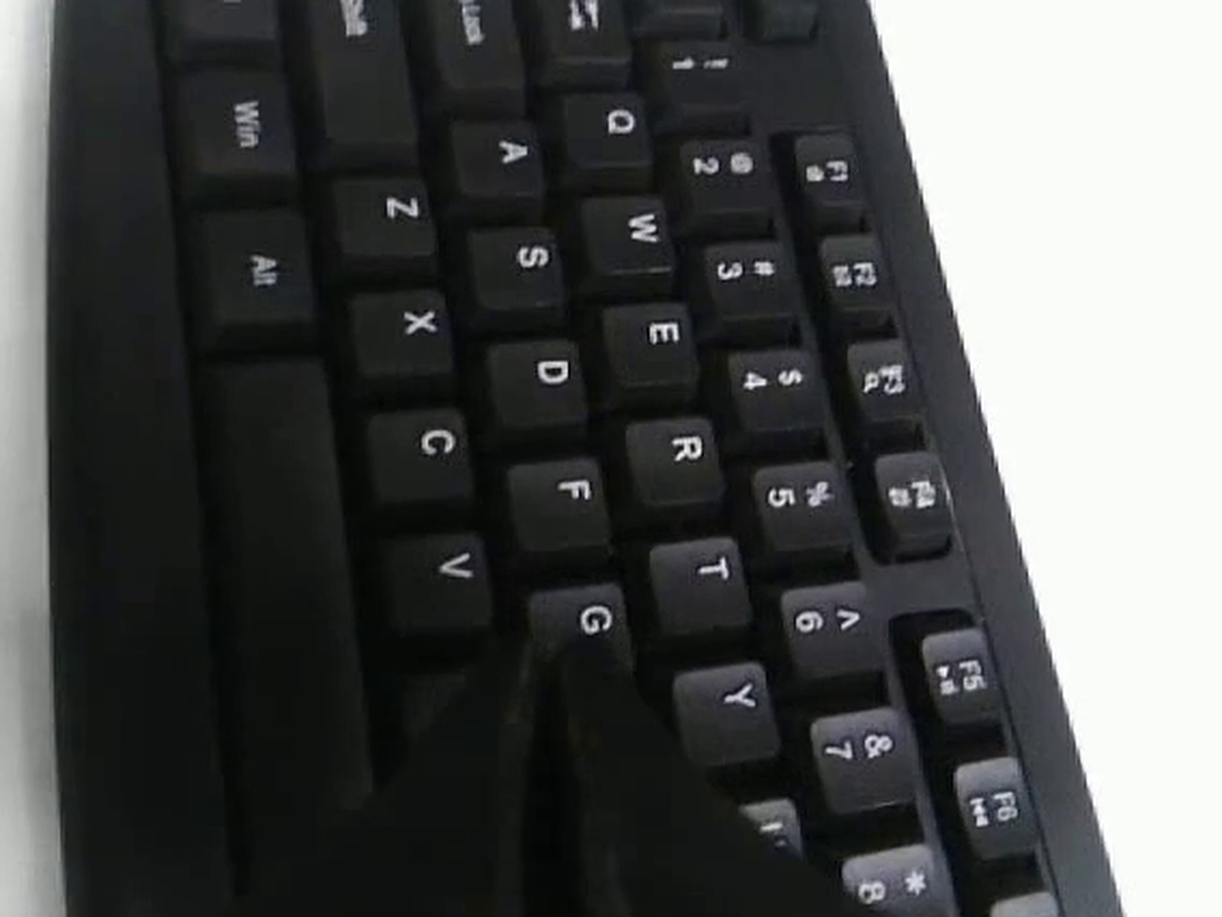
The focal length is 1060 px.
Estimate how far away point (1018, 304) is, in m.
0.206
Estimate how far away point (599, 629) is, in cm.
15.1
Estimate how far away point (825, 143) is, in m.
0.183
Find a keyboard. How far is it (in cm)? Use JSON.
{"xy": [482, 321], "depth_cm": 16.1}
